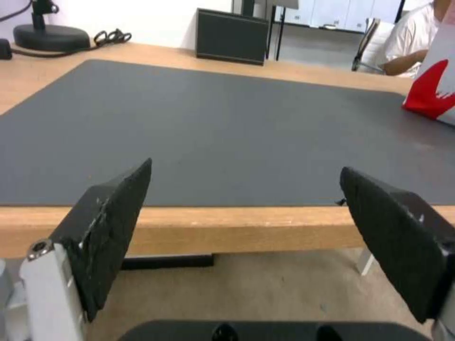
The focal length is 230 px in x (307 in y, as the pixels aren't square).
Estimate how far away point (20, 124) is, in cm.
25.2
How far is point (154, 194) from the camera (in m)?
0.20
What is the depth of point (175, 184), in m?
0.22
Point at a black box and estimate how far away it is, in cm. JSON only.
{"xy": [230, 37], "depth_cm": 63.9}
